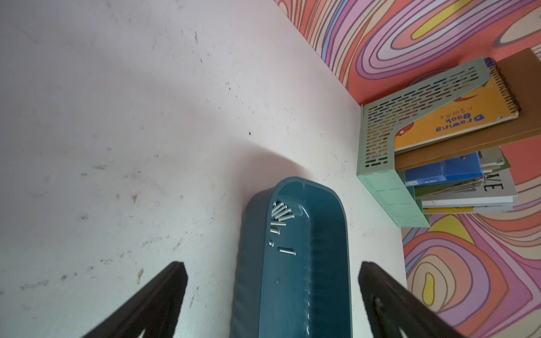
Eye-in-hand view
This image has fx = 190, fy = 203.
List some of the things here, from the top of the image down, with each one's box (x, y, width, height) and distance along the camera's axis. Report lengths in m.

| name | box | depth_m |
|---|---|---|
| green magazine holder | [357, 58, 133, 169] | 0.542 |
| orange drawing book | [394, 59, 126, 94] | 0.369 |
| blue book | [405, 152, 79, 34] | 0.425 |
| blue plastic bin | [231, 177, 121, 161] | 0.287 |
| white book | [424, 204, 89, 10] | 0.527 |

